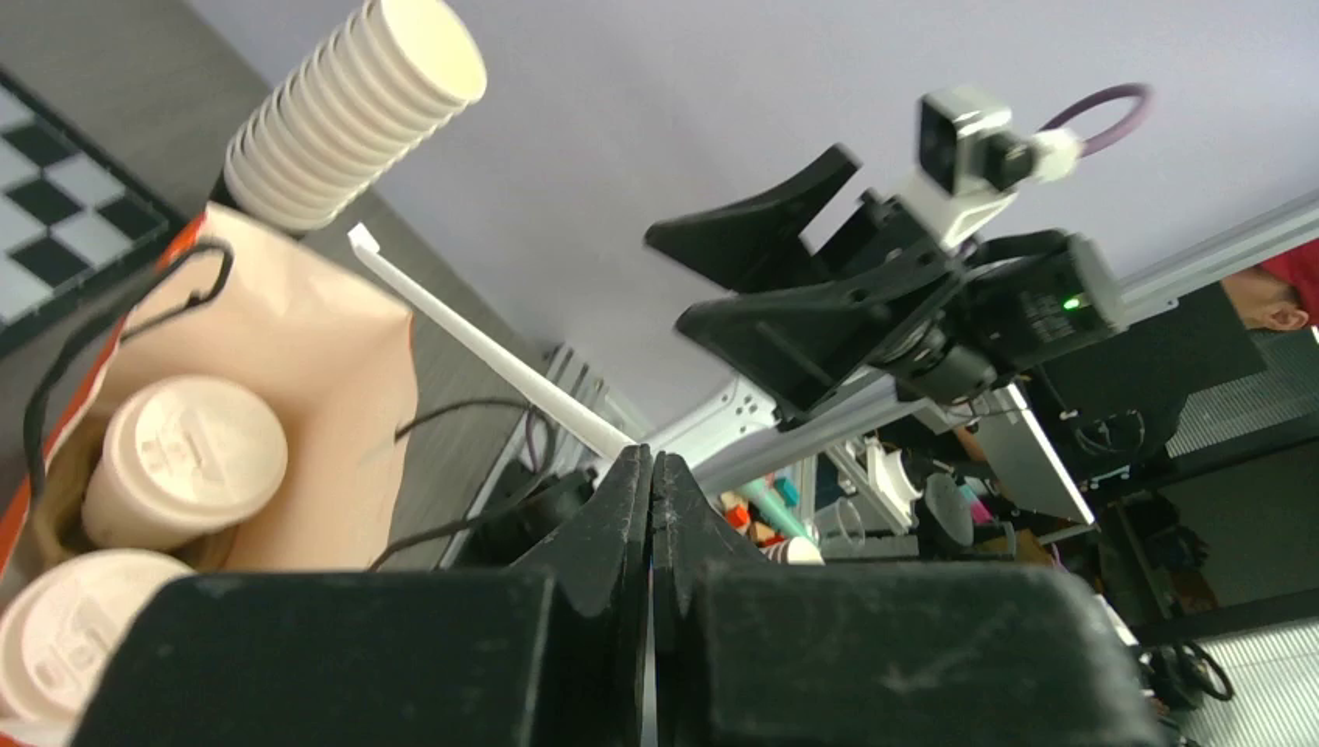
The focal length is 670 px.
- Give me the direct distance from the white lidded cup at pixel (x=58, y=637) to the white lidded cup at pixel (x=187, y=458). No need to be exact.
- Roughly 10 centimetres.
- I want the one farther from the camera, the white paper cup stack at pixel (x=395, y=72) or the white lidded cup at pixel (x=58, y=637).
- The white paper cup stack.
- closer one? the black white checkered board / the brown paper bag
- The brown paper bag.
